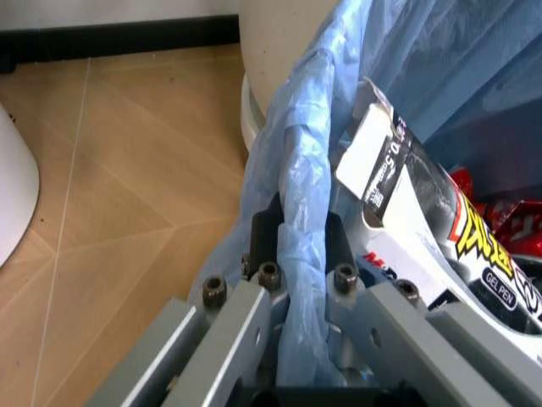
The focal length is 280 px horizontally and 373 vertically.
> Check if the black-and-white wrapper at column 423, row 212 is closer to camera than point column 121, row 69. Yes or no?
Yes.
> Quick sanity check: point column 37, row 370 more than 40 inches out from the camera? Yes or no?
No.
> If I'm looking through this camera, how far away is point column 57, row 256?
0.476 metres.
